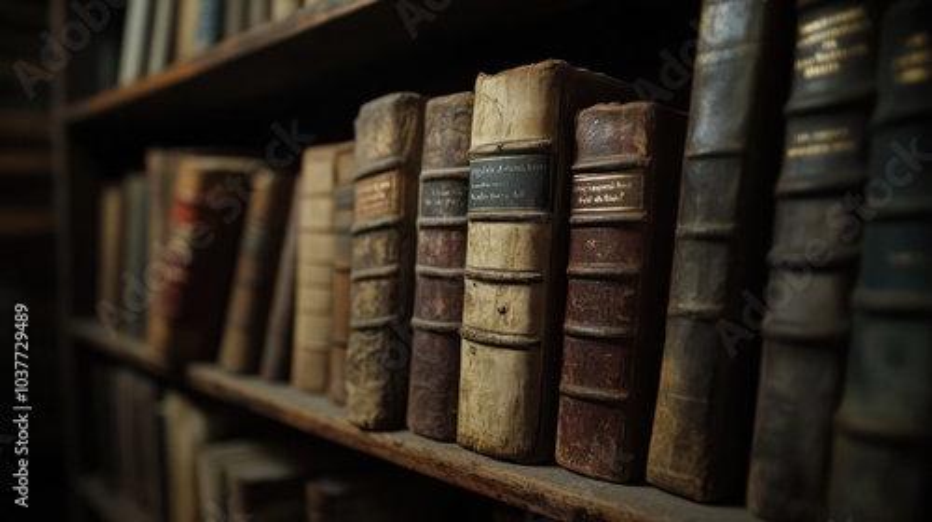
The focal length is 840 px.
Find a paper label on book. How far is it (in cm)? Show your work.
Pixel: (509, 183)
Edge pixels: (470, 187), (548, 179)
Size in pixels = sqrt((548 - 470)**2 + (187 - 179)**2) = 78 px
True size ~ 4.5 cm
Depth = focal length * true size / size in pixels = 840 * 4.5 / 78 = 48.5 cm
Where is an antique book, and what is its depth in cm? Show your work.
Pixel: (520, 254)
Edge pixels: (498, 455), (539, 64)
Size in pixels = sqrt((539 - 498)**2 + (455 - 64)**2) = 393 px
True size ~ 22.8 cm
Depth = focal length * true size / size in pixels = 840 * 22.8 / 393 = 48.7 cm
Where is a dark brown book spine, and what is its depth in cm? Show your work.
Pixel: (616, 286)
Edge pixels: (601, 476), (634, 103)
Size in pixels = sqrt((634 - 601)**2 + (476 - 103)**2) = 374 px
True size ~ 20.5 cm
Depth = focal length * true size / size in pixels = 840 * 20.5 / 374 = 46.0 cm
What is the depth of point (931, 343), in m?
0.358
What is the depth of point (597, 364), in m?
0.465
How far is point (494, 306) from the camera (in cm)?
49.2
